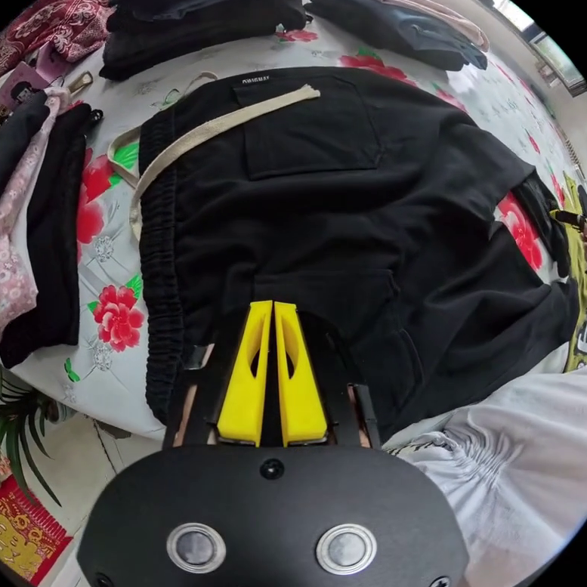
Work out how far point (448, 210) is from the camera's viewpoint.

20.5 centimeters.

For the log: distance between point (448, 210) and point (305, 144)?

18.0 centimeters.

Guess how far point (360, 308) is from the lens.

19.1 centimeters.

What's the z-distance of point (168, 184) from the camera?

17.6 centimeters.

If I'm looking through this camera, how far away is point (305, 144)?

19.3 centimeters.

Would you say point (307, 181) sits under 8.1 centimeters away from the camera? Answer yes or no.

No.

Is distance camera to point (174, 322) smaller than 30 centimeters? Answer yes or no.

Yes.

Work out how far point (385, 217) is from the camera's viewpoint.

19.7 centimeters.

